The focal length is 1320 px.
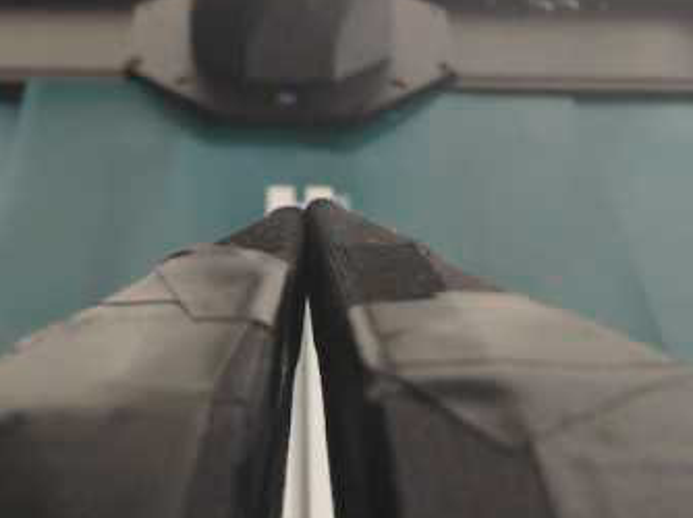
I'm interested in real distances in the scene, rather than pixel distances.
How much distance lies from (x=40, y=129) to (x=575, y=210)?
0.290 metres

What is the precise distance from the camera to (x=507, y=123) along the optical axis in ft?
2.436

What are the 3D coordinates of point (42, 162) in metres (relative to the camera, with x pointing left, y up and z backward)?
(0.159, 0.050, -0.685)

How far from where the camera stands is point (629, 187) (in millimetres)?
690

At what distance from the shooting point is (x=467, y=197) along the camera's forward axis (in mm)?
669

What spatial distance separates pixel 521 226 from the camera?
0.648 m

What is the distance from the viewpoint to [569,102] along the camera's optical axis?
0.762 meters

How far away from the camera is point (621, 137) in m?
0.737

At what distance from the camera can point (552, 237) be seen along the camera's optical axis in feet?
2.104

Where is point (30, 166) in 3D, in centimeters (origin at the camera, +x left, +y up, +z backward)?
(16.4, 4.8, -68.0)

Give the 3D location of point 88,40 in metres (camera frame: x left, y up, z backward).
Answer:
(0.166, 0.140, -0.836)

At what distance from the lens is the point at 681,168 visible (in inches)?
27.94

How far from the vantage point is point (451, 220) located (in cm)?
65.0
